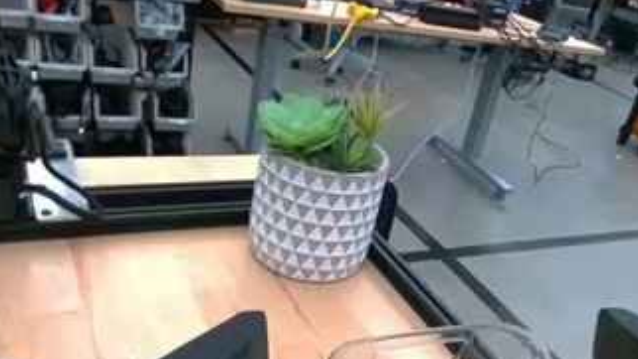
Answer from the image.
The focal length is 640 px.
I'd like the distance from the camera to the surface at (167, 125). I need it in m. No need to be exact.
Approximately 2.3 metres.
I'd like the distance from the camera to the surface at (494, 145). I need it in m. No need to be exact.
Estimated at 3.7 metres.
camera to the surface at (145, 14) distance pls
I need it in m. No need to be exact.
The depth is 2.1 metres.
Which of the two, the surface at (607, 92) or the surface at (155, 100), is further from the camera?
I think the surface at (607, 92).
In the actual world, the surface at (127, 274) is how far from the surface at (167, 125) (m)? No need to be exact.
1.8 metres
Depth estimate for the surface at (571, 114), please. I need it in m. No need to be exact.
Approximately 4.5 metres.
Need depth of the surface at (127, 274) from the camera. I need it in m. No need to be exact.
0.6 metres.
